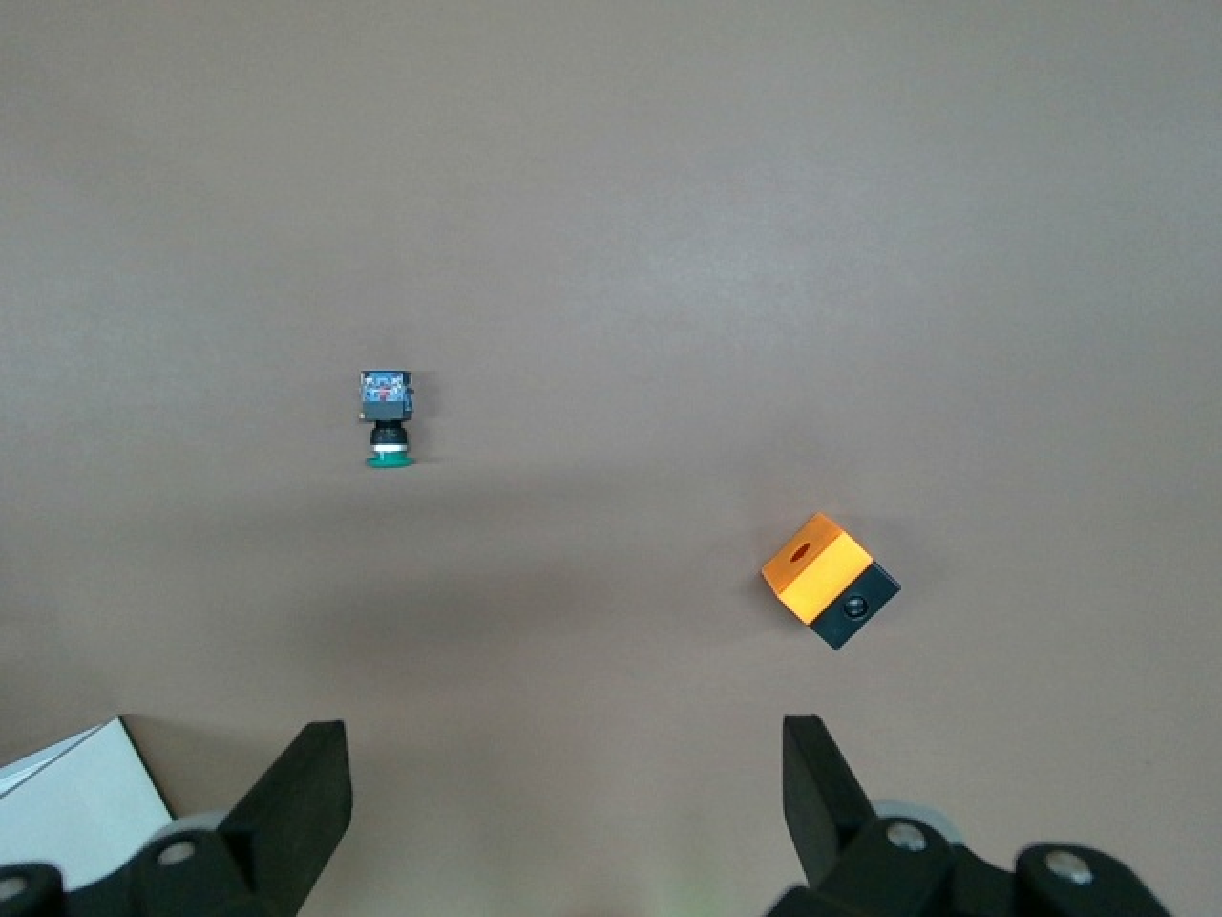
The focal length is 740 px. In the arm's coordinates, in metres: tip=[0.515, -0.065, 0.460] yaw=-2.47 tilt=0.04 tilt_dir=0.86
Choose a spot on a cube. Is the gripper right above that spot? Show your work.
Cube: at (831, 579)
Going straight down, the gripper lands at: (616, 464)
Error right in the image: about 0.163 m
Error up in the image: about -0.081 m
Image right, in the arm's axes = (cos(yaw), sin(yaw)) = (cos(-2.47), sin(-2.47)) = (-0.783, -0.622)
Image up, in the arm's axes = (-sin(yaw), cos(yaw)) = (0.622, -0.783)
Move = error right * image right + error up * image up = 0.163 * (-0.783, -0.622) + (-0.081) * (0.622, -0.783) = (-0.178, -0.038) m
Goal = tip + move = (0.515, -0.065) + (-0.178, -0.038) = (0.337, -0.103) m
Distance to move = sqrt((-0.178)^2 + (-0.038)^2) = 0.182 m
Lined up (within 0.02 m)? 0.182 >= 0.02, so no
